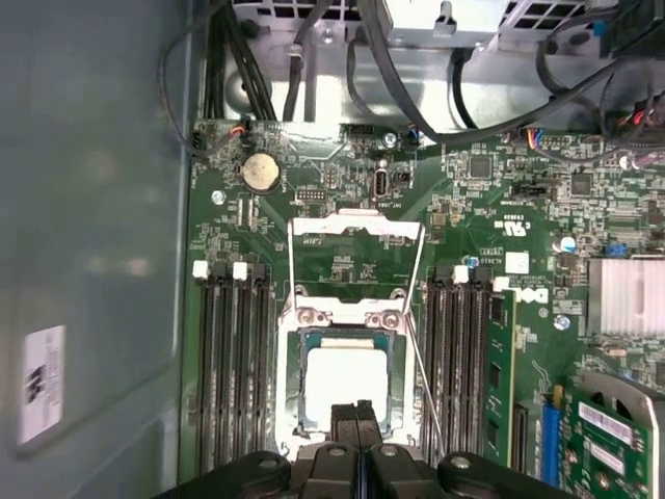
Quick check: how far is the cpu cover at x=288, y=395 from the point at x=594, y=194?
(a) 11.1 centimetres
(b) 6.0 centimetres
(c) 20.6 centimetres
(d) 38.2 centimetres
(c) 20.6 centimetres
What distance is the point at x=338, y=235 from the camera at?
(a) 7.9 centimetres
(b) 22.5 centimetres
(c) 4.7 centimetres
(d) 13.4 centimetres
(b) 22.5 centimetres
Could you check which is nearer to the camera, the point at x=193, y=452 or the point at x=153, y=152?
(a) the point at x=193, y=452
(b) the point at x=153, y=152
(b) the point at x=153, y=152
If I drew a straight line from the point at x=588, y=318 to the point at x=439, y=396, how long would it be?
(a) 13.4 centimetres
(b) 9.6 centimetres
(b) 9.6 centimetres
